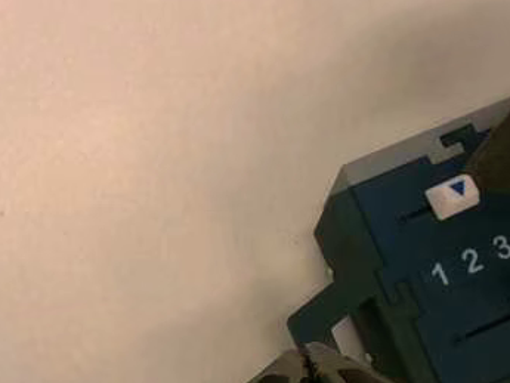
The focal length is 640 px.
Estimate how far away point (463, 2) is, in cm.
38.5
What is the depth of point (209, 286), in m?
0.356
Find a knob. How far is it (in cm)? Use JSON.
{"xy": [453, 197], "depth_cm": 26.9}
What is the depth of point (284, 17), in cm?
38.2
